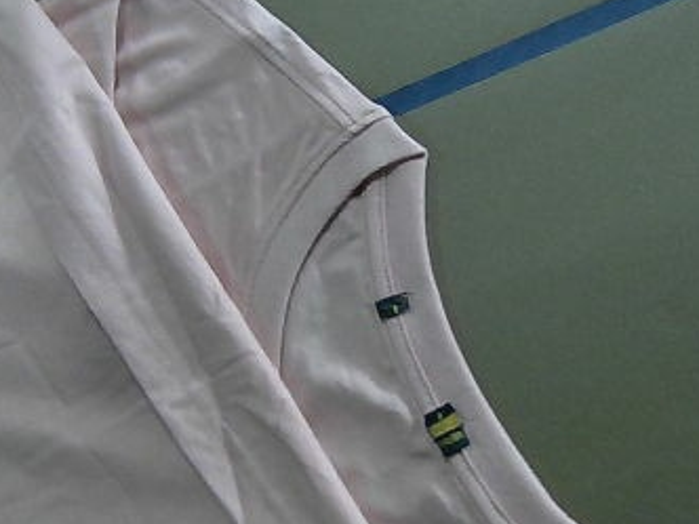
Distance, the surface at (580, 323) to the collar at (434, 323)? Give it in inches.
2.1in.
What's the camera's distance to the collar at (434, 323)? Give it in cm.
35.8cm.
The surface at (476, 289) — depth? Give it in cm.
35.5cm.
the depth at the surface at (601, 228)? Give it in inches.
13.5in.
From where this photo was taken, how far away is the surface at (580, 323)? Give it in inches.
13.4in.
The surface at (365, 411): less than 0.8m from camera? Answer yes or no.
Yes.
